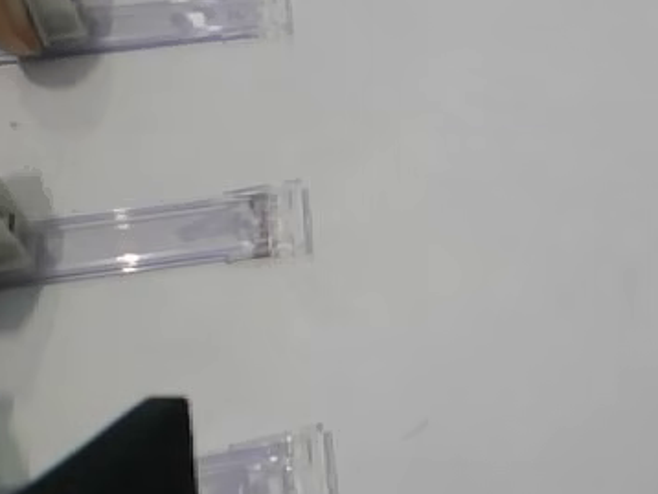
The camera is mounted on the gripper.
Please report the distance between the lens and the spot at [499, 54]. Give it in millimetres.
Around 472 millimetres.
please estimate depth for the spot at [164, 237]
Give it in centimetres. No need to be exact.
42 centimetres from the camera.
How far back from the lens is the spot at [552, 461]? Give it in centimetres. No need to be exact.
Looks like 33 centimetres.
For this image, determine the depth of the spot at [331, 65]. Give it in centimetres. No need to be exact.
Roughly 48 centimetres.
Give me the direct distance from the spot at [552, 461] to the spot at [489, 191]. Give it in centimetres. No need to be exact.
It's about 14 centimetres.
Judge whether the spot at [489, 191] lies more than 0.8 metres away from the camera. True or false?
False.
